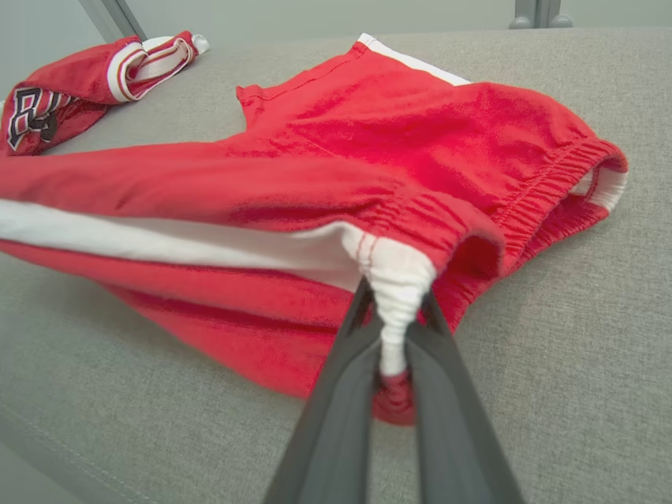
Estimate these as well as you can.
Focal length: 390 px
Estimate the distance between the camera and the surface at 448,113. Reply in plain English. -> About 228 mm from the camera.
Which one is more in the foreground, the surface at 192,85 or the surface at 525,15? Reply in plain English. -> I'd say the surface at 192,85.
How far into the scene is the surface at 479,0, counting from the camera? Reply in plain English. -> That's 667 mm.
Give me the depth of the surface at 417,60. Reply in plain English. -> About 355 mm from the camera.
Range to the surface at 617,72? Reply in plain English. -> It's 265 mm away.
